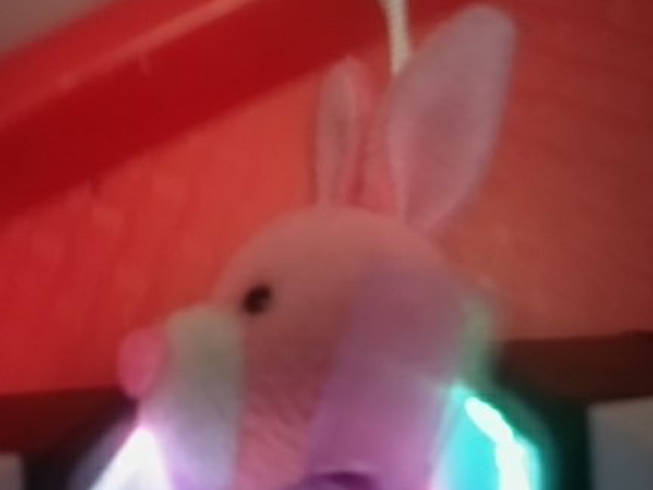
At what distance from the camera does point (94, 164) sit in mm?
88

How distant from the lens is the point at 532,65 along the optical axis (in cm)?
8.9

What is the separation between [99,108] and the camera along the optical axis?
0.087m

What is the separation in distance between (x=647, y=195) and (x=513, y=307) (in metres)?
0.032

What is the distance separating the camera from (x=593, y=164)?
87 mm

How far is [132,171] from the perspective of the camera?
0.089 metres

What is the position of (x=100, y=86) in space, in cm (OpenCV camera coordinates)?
(-4.0, -2.8, 8.6)

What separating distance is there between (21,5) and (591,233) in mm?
111

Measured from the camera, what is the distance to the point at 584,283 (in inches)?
3.34

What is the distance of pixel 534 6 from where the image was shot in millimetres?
91

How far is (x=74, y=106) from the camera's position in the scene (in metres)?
0.086

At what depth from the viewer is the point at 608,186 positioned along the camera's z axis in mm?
87

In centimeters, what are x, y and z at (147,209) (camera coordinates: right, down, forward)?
(-3.2, -0.6, 8.8)

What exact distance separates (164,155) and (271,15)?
0.103 feet

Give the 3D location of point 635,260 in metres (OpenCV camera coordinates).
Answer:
(0.053, 0.003, 0.085)

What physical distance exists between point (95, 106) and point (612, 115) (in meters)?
0.093

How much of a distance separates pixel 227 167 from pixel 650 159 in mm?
75

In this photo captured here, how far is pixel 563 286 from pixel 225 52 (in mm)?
71
